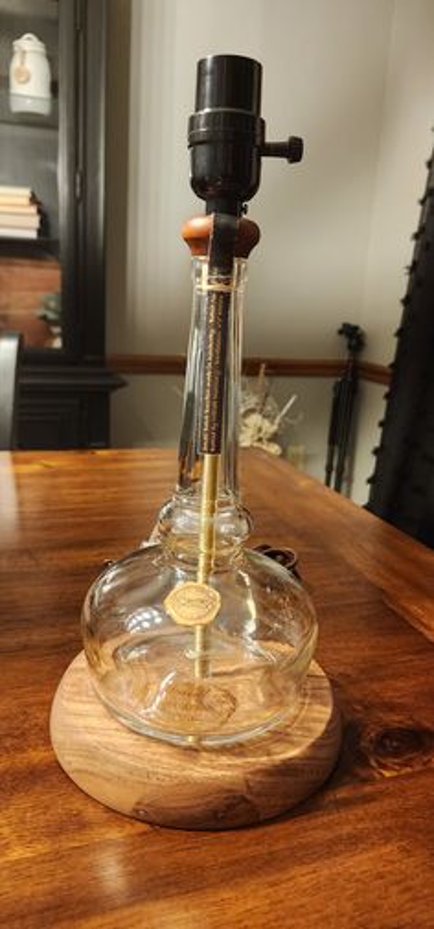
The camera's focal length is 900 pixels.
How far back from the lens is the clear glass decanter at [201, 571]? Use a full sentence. The clear glass decanter at [201, 571] sits 47.1 cm from the camera.
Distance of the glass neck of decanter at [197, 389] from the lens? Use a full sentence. The glass neck of decanter at [197, 389] sits 45.2 cm from the camera.
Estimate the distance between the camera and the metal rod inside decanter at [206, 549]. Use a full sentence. The metal rod inside decanter at [206, 549] appears at a camera distance of 46.5 cm.
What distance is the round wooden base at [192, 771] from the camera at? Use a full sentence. Along the camera's viewing axis, the round wooden base at [192, 771] is 42.5 cm out.
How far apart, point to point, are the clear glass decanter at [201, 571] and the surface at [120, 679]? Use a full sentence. The distance from the clear glass decanter at [201, 571] to the surface at [120, 679] is 7.0 cm.
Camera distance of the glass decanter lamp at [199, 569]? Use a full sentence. The z-distance from the camera to the glass decanter lamp at [199, 569] is 47.1 cm.
